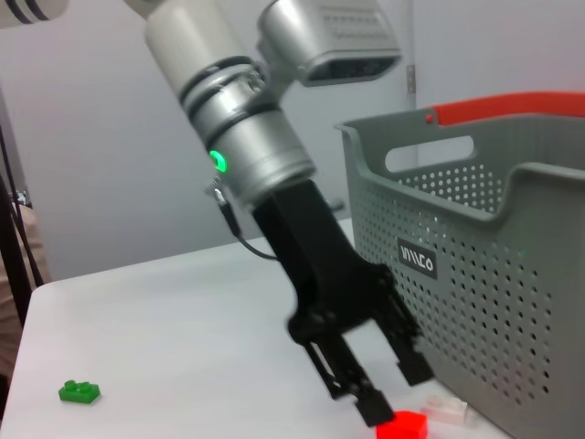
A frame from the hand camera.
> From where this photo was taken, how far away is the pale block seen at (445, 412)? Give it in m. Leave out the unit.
0.422
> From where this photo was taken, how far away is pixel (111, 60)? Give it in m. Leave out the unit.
0.861
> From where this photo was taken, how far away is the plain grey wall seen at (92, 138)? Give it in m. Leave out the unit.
0.888
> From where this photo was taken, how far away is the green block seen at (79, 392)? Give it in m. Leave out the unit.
0.484
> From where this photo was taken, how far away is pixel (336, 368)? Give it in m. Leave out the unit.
0.345
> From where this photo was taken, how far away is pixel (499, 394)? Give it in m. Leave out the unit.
0.379
